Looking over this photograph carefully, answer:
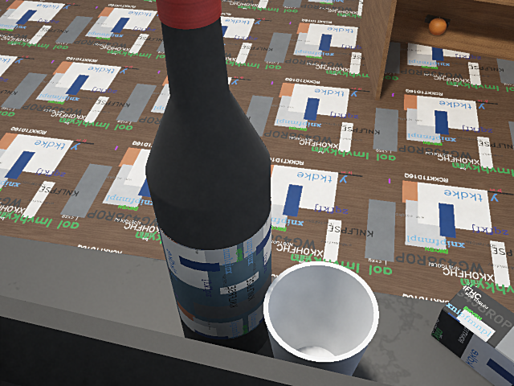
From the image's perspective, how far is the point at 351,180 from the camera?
148.9cm

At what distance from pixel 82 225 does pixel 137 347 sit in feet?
3.768

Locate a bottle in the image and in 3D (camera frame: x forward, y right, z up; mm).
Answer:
(210, 186), at (295, -25, 3)

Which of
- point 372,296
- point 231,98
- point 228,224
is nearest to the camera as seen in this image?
point 231,98

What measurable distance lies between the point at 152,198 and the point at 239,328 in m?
0.135

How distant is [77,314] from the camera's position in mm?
332

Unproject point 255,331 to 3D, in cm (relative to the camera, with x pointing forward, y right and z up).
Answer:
(41.7, -0.1, -10.7)

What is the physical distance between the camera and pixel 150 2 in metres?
2.217

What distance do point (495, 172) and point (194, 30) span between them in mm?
1431

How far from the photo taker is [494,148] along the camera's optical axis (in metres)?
1.566

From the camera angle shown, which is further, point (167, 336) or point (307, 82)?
point (307, 82)

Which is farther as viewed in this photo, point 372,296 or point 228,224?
point 372,296

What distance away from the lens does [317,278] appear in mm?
387

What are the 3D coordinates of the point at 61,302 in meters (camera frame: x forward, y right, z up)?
(0.478, -0.173, -0.097)

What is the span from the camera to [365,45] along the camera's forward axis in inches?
74.19

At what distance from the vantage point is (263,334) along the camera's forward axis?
17.03 inches

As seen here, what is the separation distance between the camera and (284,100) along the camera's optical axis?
1746 millimetres

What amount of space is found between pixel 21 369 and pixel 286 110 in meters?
1.396
